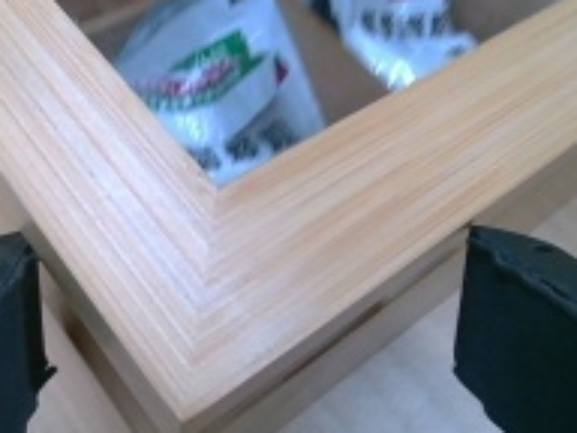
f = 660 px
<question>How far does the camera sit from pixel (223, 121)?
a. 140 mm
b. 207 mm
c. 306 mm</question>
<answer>a</answer>
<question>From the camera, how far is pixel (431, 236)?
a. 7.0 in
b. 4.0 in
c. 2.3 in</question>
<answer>b</answer>
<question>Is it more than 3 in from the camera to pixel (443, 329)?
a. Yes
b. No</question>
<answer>a</answer>
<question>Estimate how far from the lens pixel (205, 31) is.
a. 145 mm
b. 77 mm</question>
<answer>a</answer>
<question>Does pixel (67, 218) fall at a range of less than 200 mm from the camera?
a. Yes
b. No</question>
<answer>a</answer>
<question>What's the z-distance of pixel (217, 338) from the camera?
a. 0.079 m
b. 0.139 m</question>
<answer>a</answer>
